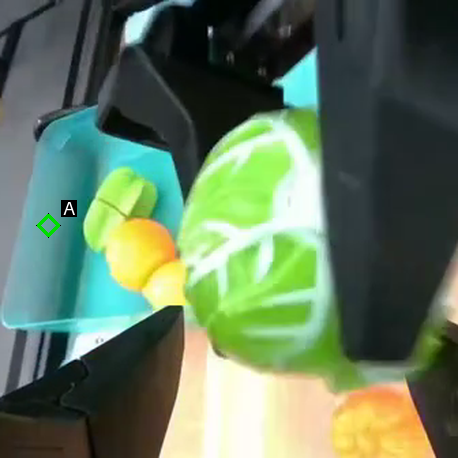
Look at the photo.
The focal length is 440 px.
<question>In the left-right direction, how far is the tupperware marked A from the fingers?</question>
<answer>18.8 cm to the left</answer>
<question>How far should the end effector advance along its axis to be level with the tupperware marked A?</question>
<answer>26.5 cm</answer>
